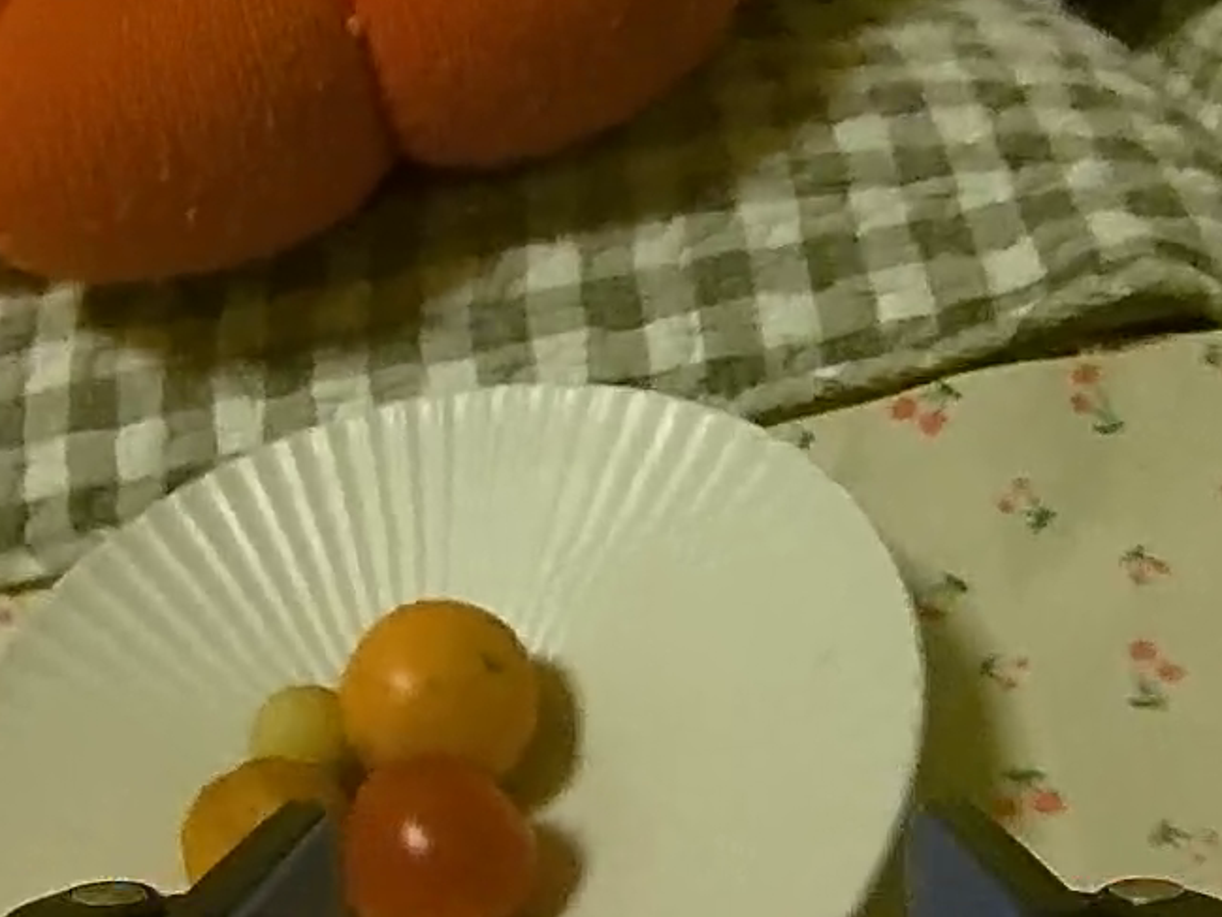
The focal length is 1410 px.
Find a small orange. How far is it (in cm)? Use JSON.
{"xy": [434, 680], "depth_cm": 27.4}
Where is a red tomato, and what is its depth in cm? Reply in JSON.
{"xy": [443, 857], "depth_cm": 24.6}
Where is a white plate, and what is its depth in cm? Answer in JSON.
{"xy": [716, 603], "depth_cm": 29.0}
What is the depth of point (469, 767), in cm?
25.8
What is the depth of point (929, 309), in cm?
35.2
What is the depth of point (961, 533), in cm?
31.9
